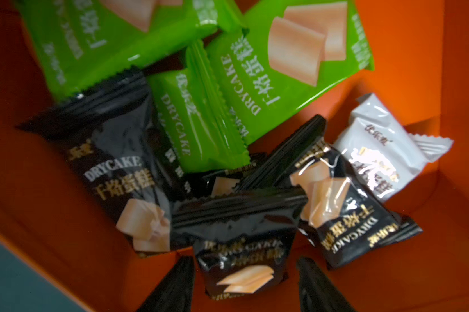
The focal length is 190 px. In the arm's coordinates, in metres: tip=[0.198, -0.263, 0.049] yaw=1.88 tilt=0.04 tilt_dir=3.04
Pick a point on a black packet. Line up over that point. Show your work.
Black packet: at (242, 246)
Going straight down, the gripper lands at: (246, 269)
Offset right in the image ≈ -0.002 m
Offset up in the image ≈ 0.017 m
Image right, in the arm's axes = (cos(yaw), sin(yaw)) = (cos(1.88), sin(1.88)) = (-0.304, 0.953)
Image up, in the arm's axes = (-sin(yaw), cos(yaw)) = (-0.953, -0.304)
Move = offset right · image right + offset up · image up = -0.002 · (-0.304, 0.953) + 0.017 · (-0.953, -0.304) = (-0.016, -0.007) m
New position = tip + move = (0.198, -0.263) + (-0.016, -0.007) = (0.182, -0.270) m
Length of the move = √((-0.016)² + (-0.007)²) = 0.017 m
Lined up before moving (within 0.02 m)? 0.017 < 0.02, so yes
